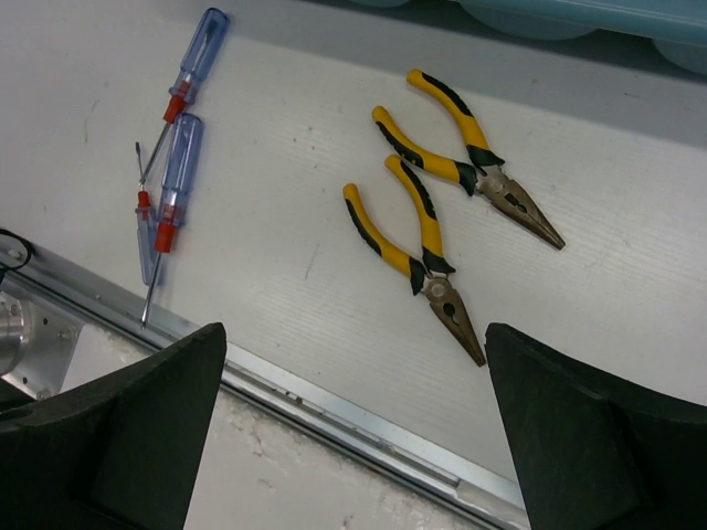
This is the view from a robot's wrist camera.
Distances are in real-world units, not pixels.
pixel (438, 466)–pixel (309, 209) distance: 21.3 centimeters
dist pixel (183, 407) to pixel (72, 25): 47.4 centimeters
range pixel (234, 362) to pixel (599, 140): 31.6 centimeters
